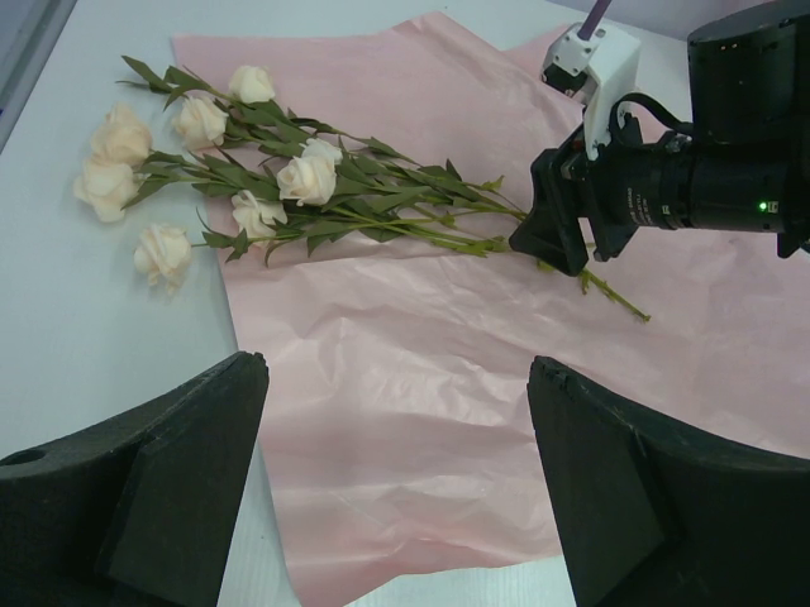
Q: How far to the side of the end effector does the small cream rose located at (251, 82) lie?
A: Left 12.5 cm.
Q: Is the pink paper located at (400, 344) within a radius of 10 cm around the gripper fingertips? (Y/N)
A: N.
Q: Along the direction of approach, how far does the small cream rose located at (251, 82) lie ahead of the tips?
A: 33.2 cm.
